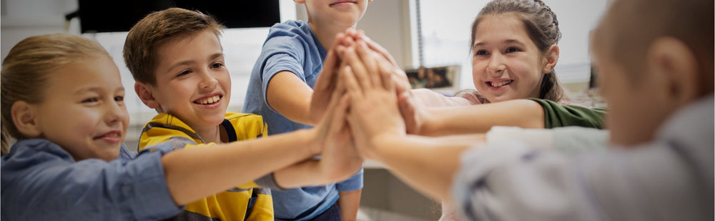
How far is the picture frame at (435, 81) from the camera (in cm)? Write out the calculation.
Edges: (404, 72), (460, 69)
Physical span ≈ 22.0 cm
Span in the image = √((460 − 404)² + (72 − 69)²) = 56 px
Focal length ≈ 500 px
Depth = focal length × physical span ÷ span in the image = 500 × 22.0 ÷ 56 = 196.4 cm
